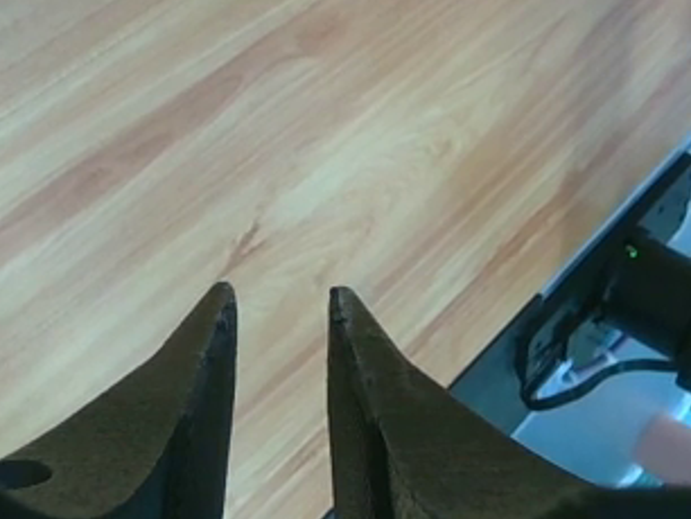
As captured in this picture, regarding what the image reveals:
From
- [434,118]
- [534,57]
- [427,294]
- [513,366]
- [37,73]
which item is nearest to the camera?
[37,73]

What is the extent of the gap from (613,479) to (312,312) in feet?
2.335

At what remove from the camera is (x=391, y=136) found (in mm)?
327

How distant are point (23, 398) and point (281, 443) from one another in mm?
149

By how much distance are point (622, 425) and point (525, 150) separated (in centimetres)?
51.9

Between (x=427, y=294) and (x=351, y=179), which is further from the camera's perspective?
(x=427, y=294)

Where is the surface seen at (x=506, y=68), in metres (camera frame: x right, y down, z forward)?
(0.067, -0.080, 0.369)

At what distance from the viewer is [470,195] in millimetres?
401

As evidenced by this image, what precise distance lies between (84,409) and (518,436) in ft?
1.810

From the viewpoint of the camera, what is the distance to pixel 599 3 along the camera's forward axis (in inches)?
16.02

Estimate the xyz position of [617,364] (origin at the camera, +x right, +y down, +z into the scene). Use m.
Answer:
(0.177, 0.068, 0.597)

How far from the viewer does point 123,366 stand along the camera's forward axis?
0.894 ft

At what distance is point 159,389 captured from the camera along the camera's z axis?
0.326ft

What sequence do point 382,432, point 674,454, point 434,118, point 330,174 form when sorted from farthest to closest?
point 674,454 → point 434,118 → point 330,174 → point 382,432

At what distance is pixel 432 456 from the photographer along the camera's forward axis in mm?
85

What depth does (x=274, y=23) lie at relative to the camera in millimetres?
250

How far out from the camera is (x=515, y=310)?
515mm

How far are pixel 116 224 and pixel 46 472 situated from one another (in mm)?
174

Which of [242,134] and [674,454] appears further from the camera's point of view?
[674,454]

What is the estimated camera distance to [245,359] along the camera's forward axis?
32.4cm

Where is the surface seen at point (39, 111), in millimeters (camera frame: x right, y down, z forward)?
(-73, -35, 204)

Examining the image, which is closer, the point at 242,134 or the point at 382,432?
the point at 382,432
